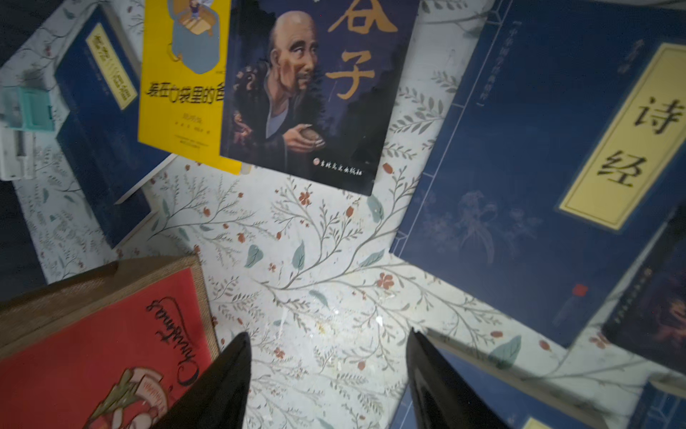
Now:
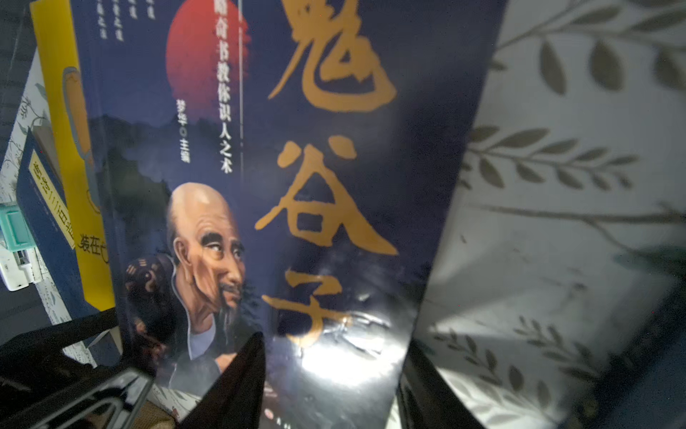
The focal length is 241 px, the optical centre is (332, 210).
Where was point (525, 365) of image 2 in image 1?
[434, 95]
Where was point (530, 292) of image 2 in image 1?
[437, 59]
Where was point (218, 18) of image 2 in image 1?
out of view
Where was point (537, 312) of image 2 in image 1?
[439, 67]
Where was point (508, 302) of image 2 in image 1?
[429, 66]
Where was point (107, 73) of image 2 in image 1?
out of view
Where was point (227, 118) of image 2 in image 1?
out of view
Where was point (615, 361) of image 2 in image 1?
[462, 78]
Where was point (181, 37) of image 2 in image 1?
out of view
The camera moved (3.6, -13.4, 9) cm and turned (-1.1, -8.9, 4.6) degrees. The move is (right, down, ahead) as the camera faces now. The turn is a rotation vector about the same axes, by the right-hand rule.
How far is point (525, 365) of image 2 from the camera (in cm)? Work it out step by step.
Same point in image 1: (434, 95)
Lens distortion: small, but non-square pixels can throw off triangulation
Depth ≈ 7.3 cm
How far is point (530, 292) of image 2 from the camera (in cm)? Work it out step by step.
Same point in image 1: (437, 59)
Lens distortion: small, but non-square pixels can throw off triangulation
Depth ≈ 6.8 cm
